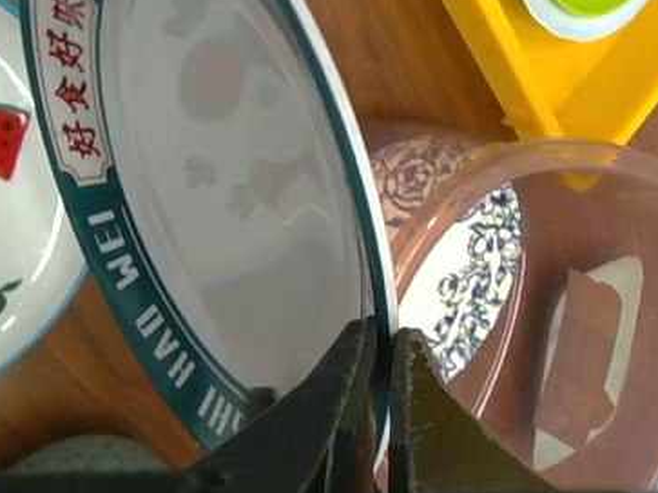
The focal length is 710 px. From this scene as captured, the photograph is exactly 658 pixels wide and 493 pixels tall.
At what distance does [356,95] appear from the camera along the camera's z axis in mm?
429

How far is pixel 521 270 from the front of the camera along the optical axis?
1.874 ft

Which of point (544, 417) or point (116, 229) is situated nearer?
point (116, 229)

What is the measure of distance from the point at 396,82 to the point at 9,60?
0.721ft

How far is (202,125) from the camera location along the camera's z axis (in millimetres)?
212

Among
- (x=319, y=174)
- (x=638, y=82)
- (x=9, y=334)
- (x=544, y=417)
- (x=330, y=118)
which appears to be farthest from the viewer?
(x=544, y=417)

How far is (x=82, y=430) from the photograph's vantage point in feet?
1.388

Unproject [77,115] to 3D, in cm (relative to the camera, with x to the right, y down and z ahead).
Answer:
(-8.9, -4.7, 26.3)

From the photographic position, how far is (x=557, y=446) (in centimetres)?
57.3

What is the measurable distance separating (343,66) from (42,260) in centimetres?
19.2

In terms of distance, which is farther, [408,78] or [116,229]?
[408,78]

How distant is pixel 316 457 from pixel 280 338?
0.445 feet

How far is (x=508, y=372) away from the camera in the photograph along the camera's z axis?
0.611 m

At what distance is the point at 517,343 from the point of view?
60.3cm

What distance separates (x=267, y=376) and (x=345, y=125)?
12.0 cm

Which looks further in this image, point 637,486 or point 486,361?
point 486,361

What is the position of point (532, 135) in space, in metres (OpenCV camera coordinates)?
(0.138, -0.076, 0.465)

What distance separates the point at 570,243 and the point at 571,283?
34mm

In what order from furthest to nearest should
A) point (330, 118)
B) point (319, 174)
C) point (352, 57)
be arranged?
point (352, 57)
point (319, 174)
point (330, 118)

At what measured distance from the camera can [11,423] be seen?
1.308 feet

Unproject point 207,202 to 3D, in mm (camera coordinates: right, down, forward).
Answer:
(-37, -14, 226)

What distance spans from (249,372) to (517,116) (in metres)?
0.302

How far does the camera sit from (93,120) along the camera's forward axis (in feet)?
0.859
